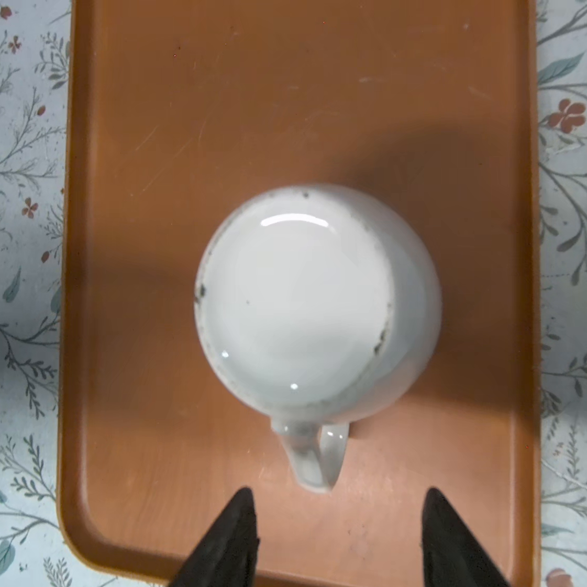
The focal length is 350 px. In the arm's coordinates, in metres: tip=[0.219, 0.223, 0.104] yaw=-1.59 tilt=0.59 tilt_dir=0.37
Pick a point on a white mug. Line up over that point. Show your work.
White mug: at (317, 304)
Where the gripper would land: (379, 424)
Offset right in the image ≈ -0.001 m
Offset up in the image ≈ 0.049 m
Image right, in the arm's axes = (cos(yaw), sin(yaw)) = (cos(-1.59), sin(-1.59)) = (-0.019, -1.000)
Image up, in the arm's axes = (-sin(yaw), cos(yaw)) = (1.000, -0.019)
Move = offset right * image right + offset up * image up = -0.001 * (-0.019, -1.000) + 0.049 * (1.000, -0.019) = (0.049, 0.000) m
Goal = tip + move = (0.219, 0.223) + (0.049, 0.000) = (0.268, 0.223) m
Length of the move = sqrt(0.049^2 + 0.000^2) = 0.049 m
Already lined up (within 0.02 m)? 0.049 >= 0.02, so no
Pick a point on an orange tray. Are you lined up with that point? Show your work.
Orange tray: at (180, 109)
Where the gripper would land: (379, 424)
Offset right in the image ≈ -0.119 m
Offset up in the image ≈ 0.173 m
Image right, in the arm's axes = (cos(yaw), sin(yaw)) = (cos(-1.59), sin(-1.59)) = (-0.019, -1.000)
Image up, in the arm's axes = (-sin(yaw), cos(yaw)) = (1.000, -0.019)
Move = offset right * image right + offset up * image up = -0.119 * (-0.019, -1.000) + 0.173 * (1.000, -0.019) = (0.175, 0.116) m
Goal = tip + move = (0.219, 0.223) + (0.175, 0.116) = (0.394, 0.339) m
Length of the move = sqrt(0.175^2 + 0.116^2) = 0.210 m
Lined up (within 0.02 m)? 0.210 >= 0.02, so no
